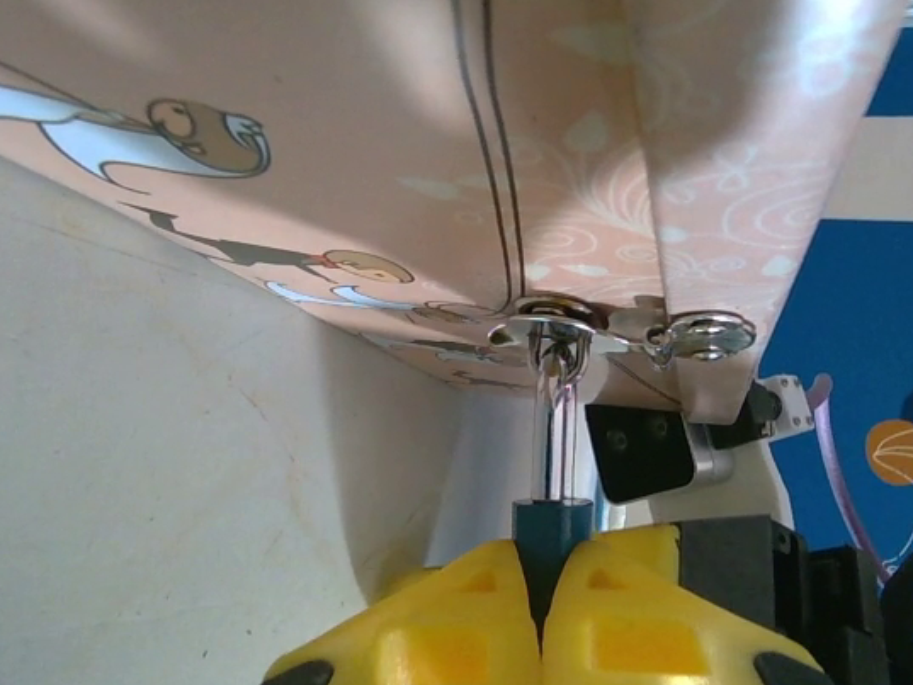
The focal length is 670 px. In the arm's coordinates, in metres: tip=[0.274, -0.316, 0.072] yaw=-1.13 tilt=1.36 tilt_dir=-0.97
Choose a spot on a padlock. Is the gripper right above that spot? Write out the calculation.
Padlock: pixel (555, 439)
Spot straight below the gripper: (194, 537)
Gap right in the picture ≈ 0.011 m
Gap up in the picture ≈ 0.017 m
Picture right, in the arm's axes = (cos(yaw), sin(yaw)) = (cos(-1.13), sin(-1.13)) = (0.427, -0.904)
Picture up, in the arm's axes = (-sin(yaw), cos(yaw)) = (0.904, 0.427)
Move = gap right · picture right + gap up · picture up = 0.011 · (0.427, -0.904) + 0.017 · (0.904, 0.427) = (0.020, -0.003) m
Goal = tip + move = (0.274, -0.316) + (0.020, -0.003) = (0.294, -0.319) m
Distance to move = √(0.020² + (-0.003)²) = 0.02022 m
Lined up (within 0.02 m)? 0.02022 ≥ 0.02, so no
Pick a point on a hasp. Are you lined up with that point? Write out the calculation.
Hasp: pixel (556, 320)
Spot straight below the gripper: (194, 537)
Gap right in the picture ≈ 0.016 m
Gap up in the picture ≈ 0.033 m
Picture right, in the arm's axes = (cos(yaw), sin(yaw)) = (cos(-1.13), sin(-1.13)) = (0.427, -0.904)
Picture up, in the arm's axes = (-sin(yaw), cos(yaw)) = (0.904, 0.427)
Move = gap right · picture right + gap up · picture up = 0.016 · (0.427, -0.904) + 0.033 · (0.904, 0.427) = (0.037, 0.000) m
Goal = tip + move = (0.274, -0.316) + (0.037, 0.000) = (0.311, -0.316) m
Distance to move = √(0.037² + 0.000²) = 0.037 m
Lined up (within 0.02 m)? 0.037 ≥ 0.02, so no
